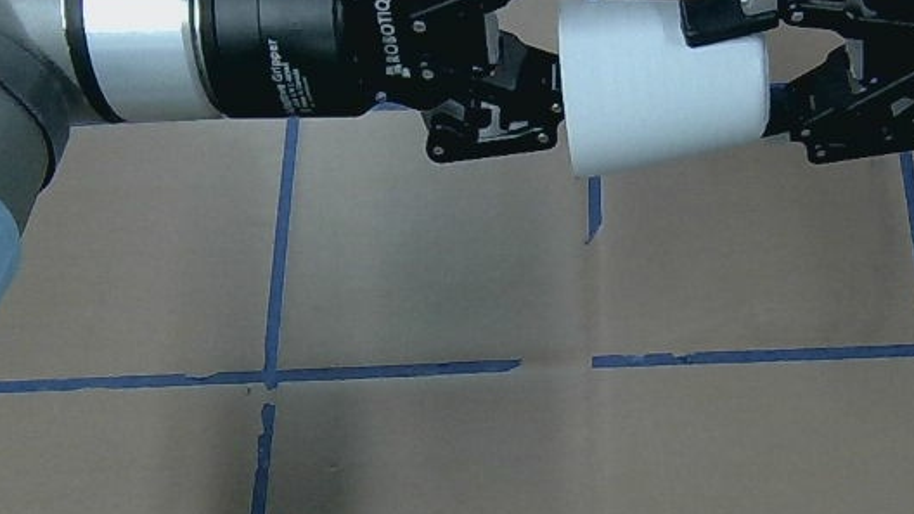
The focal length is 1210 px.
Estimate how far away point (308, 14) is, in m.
0.460
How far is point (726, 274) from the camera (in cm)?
90.8
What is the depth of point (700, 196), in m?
0.940
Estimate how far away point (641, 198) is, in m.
0.943
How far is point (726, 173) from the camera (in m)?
0.946
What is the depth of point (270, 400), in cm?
88.5
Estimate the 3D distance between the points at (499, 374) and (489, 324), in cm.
4.1
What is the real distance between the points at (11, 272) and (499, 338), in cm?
48.9
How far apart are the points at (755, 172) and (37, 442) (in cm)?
57.5
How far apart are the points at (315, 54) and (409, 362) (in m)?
0.444
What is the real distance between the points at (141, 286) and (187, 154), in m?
0.125
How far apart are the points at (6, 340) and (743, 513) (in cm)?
56.9
